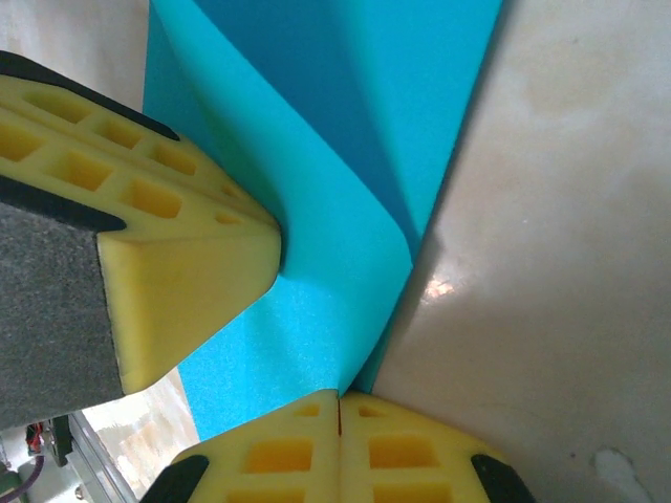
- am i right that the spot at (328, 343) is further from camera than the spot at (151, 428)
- no
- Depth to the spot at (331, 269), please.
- approx. 83 mm
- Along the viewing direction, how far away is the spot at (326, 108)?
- approx. 74 mm
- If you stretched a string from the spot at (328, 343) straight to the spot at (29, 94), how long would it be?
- approx. 78 mm
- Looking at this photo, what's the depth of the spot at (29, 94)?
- approx. 80 mm
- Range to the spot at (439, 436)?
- approx. 70 mm
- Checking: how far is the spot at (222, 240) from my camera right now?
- approx. 74 mm
